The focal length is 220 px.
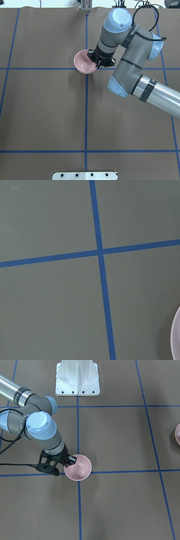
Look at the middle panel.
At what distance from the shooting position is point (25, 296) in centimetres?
39.1

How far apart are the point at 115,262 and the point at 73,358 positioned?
17.9 cm

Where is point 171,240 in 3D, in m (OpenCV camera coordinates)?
(0.144, -0.052, 0.370)

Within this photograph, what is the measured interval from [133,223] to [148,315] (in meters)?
0.16

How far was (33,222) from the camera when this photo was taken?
407mm

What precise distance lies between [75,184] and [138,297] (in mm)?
236

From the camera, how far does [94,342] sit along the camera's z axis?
364 millimetres

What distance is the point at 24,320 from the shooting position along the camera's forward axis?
1.265 feet

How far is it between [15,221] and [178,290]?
12.53 inches

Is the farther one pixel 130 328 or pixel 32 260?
pixel 32 260

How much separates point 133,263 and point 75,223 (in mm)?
127

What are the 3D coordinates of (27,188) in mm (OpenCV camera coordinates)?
(-115, -152, 418)

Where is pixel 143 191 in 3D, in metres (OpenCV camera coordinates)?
(0.098, -0.142, 0.389)

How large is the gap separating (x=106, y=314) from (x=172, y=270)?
0.455 feet

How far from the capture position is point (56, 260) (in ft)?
1.29

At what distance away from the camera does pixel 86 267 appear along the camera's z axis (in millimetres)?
384

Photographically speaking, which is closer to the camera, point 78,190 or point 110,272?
point 110,272

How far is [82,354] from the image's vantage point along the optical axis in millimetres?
364

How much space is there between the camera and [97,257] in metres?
0.38

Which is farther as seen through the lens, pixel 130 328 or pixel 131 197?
pixel 131 197

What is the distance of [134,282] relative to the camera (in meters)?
0.37
